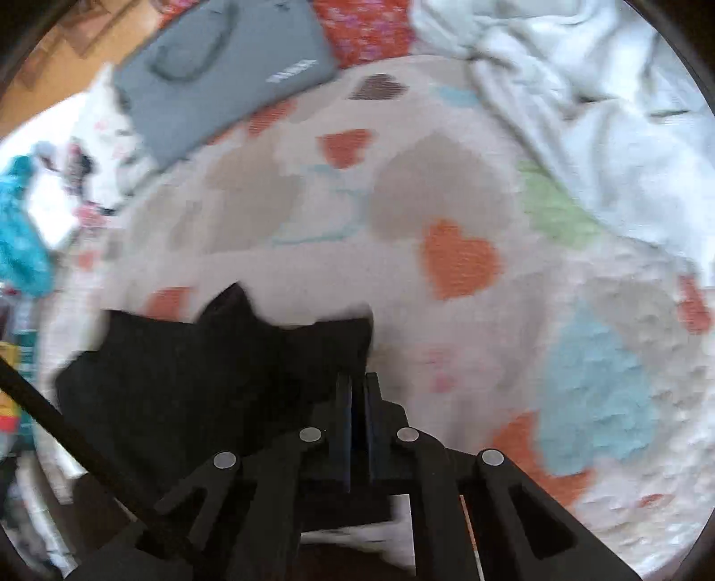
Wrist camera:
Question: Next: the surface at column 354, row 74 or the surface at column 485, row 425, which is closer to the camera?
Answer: surface at column 485, row 425

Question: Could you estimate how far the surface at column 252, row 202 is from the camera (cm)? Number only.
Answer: 24.5

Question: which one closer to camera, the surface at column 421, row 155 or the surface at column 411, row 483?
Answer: surface at column 411, row 483

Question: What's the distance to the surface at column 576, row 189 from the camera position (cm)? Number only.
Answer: 13.1

